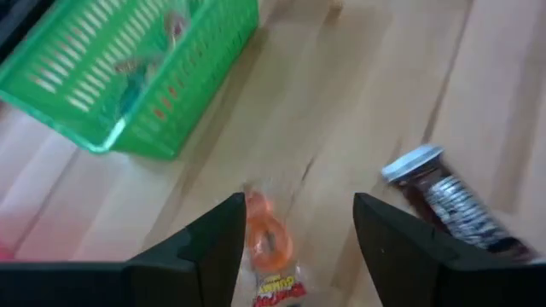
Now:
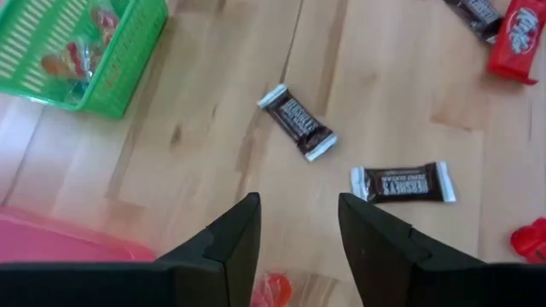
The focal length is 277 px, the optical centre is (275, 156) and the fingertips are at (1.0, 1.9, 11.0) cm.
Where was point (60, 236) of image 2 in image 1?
out of view
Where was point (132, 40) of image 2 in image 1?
[204, 53]
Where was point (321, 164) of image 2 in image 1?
out of view
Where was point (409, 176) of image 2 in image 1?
out of view
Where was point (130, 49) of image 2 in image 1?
[198, 66]
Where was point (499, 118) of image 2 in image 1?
out of view
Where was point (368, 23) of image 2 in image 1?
out of view
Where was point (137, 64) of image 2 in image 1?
[206, 86]
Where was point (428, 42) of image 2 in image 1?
out of view
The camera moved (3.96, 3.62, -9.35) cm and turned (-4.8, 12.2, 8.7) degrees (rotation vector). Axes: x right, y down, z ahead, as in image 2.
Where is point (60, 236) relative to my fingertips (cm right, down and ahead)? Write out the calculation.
In image 1: out of view, so can't triangulate
Depth ≈ 23.5 cm
Right of the camera ≈ -18.4 cm
Down from the camera ≈ 6.9 cm
Offset = (right, down, depth) - fingertips = (-18.4, 6.9, 23.5) - (1.0, 1.9, 11.0) = (-19.4, 5.0, 12.5) cm
Would closing now pinch that exact spot? no
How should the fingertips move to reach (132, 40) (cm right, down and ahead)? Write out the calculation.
In image 1: (204, 53)
Lens distortion: small, but the point shifts too little to triangulate reliably
Depth ≈ 23.7 cm
Right of the camera ≈ -12.4 cm
Down from the camera ≈ -10.0 cm
Offset = (right, down, depth) - fingertips = (-12.4, -10.0, 23.7) - (1.0, 1.9, 11.0) = (-13.4, -11.9, 12.7) cm
Would closing now pinch that exact spot? no
